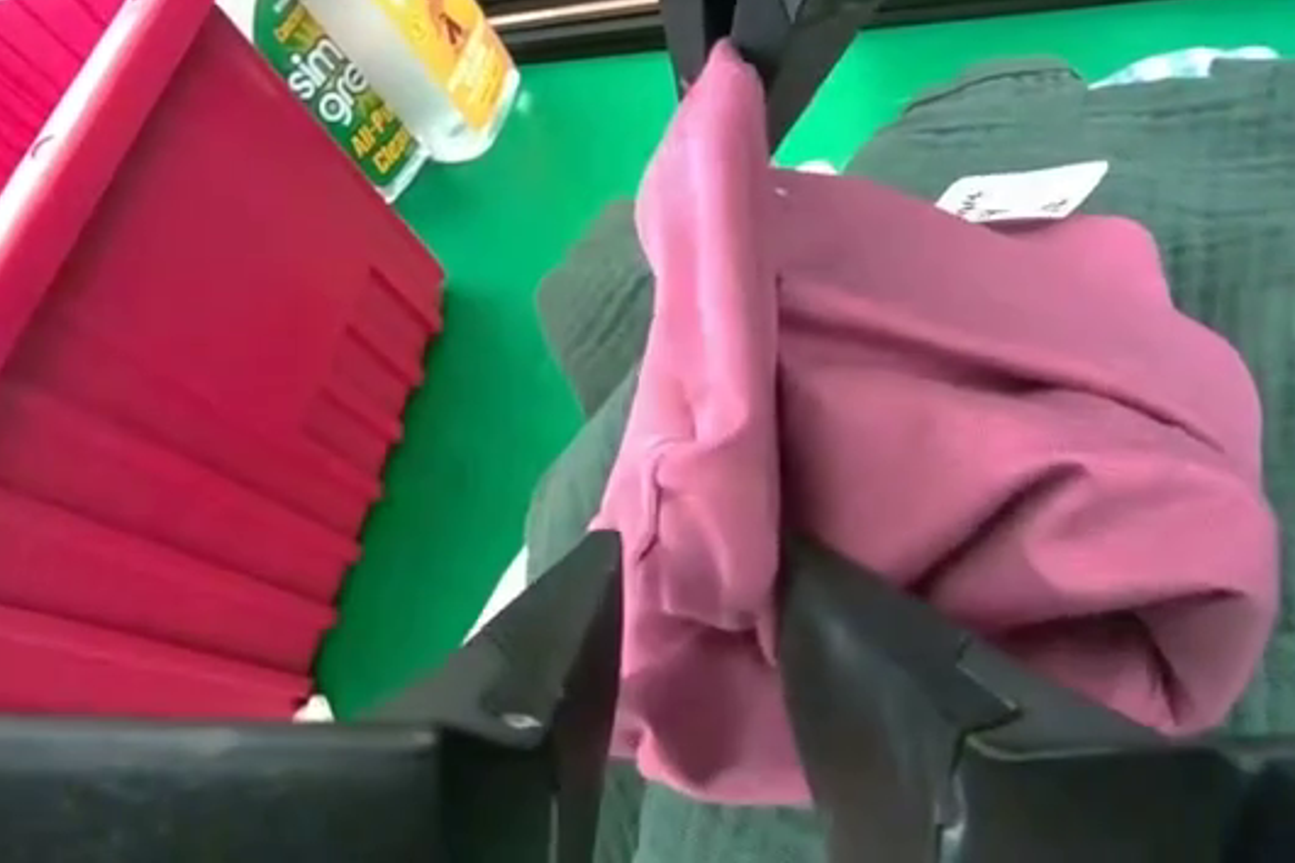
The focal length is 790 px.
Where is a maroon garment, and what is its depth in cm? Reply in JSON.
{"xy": [918, 359], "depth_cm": 11.0}
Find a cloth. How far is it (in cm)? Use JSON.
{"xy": [1242, 147], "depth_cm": 18.5}
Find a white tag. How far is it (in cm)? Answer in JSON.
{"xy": [1057, 181], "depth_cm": 19.1}
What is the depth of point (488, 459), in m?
0.379
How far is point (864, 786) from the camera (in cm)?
7.5
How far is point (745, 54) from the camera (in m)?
0.122
